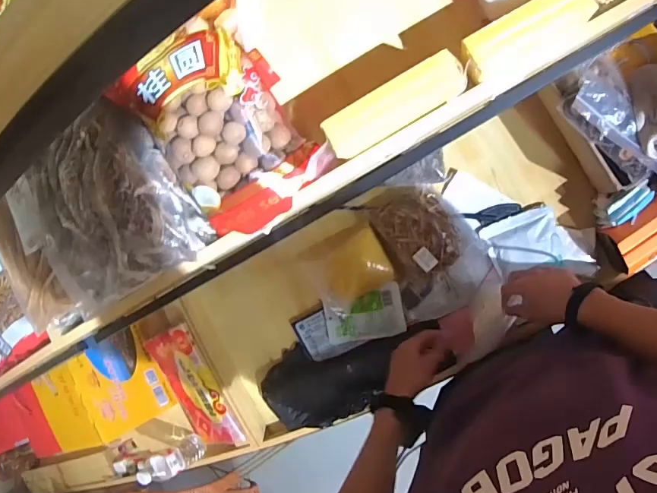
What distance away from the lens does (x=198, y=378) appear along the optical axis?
38.60 inches

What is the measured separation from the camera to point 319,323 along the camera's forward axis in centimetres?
97.2

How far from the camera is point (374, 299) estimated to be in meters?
0.931

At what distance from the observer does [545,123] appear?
2.610 ft

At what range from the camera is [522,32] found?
0.389 m

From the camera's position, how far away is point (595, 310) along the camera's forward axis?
1.677 ft

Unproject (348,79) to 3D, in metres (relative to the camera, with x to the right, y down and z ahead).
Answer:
(0.023, -0.198, 0.531)

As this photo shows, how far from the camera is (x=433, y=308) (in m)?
0.902

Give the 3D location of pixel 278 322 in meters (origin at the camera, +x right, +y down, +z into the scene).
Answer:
(-0.109, 0.167, 1.014)

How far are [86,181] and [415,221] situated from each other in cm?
57.5

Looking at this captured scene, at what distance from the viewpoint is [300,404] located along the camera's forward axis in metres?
0.953

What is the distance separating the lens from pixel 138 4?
196 mm

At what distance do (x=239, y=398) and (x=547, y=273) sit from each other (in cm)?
72.0

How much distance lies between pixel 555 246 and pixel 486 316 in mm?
211

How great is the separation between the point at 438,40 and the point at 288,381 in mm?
737

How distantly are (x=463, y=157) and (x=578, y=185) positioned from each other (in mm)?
236

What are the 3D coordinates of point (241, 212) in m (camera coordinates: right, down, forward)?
(-0.096, -0.037, 0.510)
